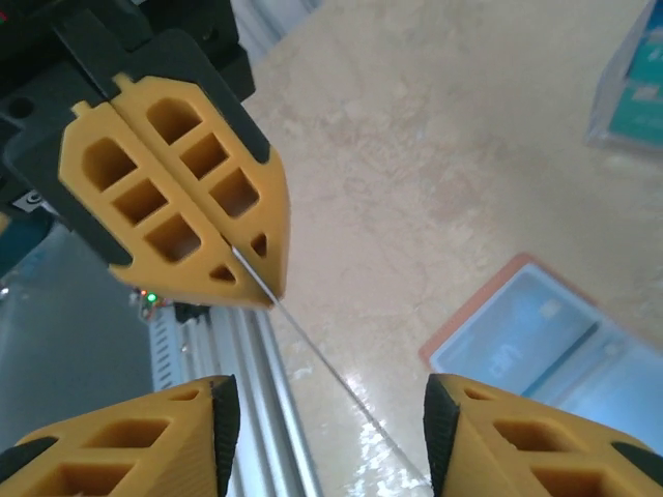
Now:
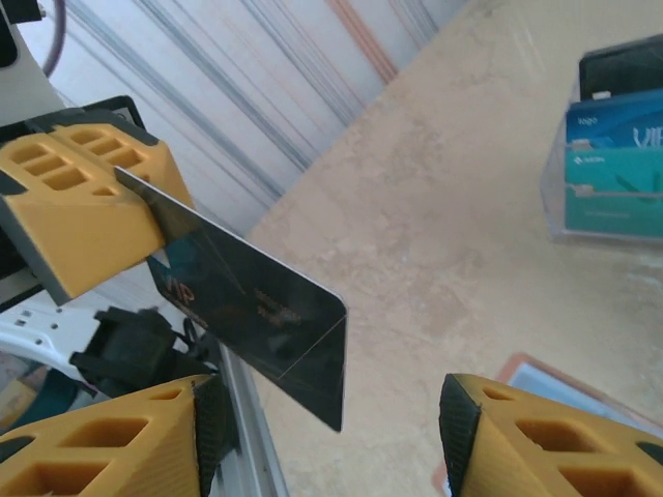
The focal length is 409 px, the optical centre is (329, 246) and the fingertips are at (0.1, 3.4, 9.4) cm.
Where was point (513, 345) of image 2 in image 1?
[521, 243]
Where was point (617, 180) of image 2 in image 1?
out of view
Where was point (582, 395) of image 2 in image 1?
[578, 299]
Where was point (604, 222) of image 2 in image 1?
[652, 132]
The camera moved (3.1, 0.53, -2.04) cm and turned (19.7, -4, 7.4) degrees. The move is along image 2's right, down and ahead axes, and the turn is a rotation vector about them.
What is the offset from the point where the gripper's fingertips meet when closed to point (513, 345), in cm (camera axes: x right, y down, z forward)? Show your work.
Same point in image 1: (521, 243)
Lens distortion: small
Corrected for the turn = (521, 243) rotated by (-19.7, 4, -7.4) degrees = (575, 361)
Disparity in x = 575 - 513 = 62 px
Pixels from centre = 575 - 329 = 246 px
Depth = (focal length * move right - pixels from centre * move ahead) / disparity = (409 * 3.1 - 246 * (-2.04)) / 62 = (1267.9 - (-501.84)) / 62 = 1769.74 / 62 = 28.5 cm
Right of the camera = (x - centre x) * depth / focal length = (513 - 329) * 28.5 / 409 = 12.8 cm
Down from the camera = (y - centre y) * depth / focal length = (345 - 246) * 28.5 / 409 = 6.9 cm
From the fingertips = (right, down, depth) - fingertips = (12.8, 6.9, 28.5) - (0.1, 3.4, 9.4) = (12.7, 3.5, 19.1) cm
Would closing now pinch that exact spot? no
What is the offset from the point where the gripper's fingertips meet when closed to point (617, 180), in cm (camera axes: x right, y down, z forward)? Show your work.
Same point in image 1: out of view, so can't triangulate
Estimated depth: about 26.8 cm
Right of the camera: about 19.1 cm
Down from the camera: about -4.3 cm
From the fingertips = (right, down, depth) - fingertips = (19.1, -4.3, 26.8) - (0.1, 3.4, 9.4) = (19.0, -7.7, 17.4) cm
Would closing now pinch that exact spot? no
